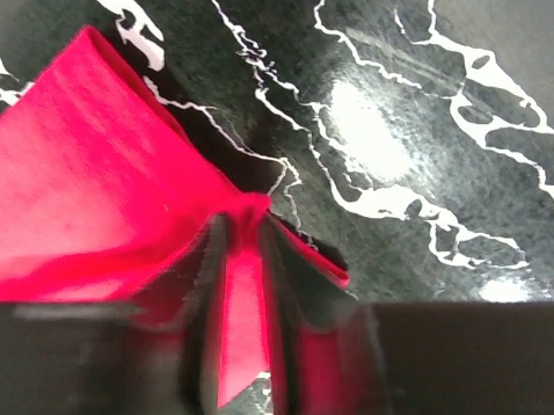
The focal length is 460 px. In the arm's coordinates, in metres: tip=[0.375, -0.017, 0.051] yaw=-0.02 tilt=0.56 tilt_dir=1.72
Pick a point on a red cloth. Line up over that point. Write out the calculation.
Red cloth: at (85, 190)
Where the gripper would land: (254, 183)
Offset right in the image ≈ -0.067 m
Offset up in the image ≈ -0.001 m
Image right, in the arm's axes = (cos(yaw), sin(yaw)) = (cos(-0.02), sin(-0.02)) = (1.000, -0.020)
Image up, in the arm's axes = (-sin(yaw), cos(yaw)) = (0.020, 1.000)
Move = offset right * image right + offset up * image up = -0.067 * (1.000, -0.020) + (-0.001) * (0.020, 1.000) = (-0.067, 0.000) m
Goal = tip + move = (0.375, -0.017) + (-0.067, 0.000) = (0.308, -0.017) m
Distance to move = sqrt((-0.067)^2 + 0.000^2) = 0.067 m
Lined up before moving (within 0.02 m)? 0.067 >= 0.02, so no
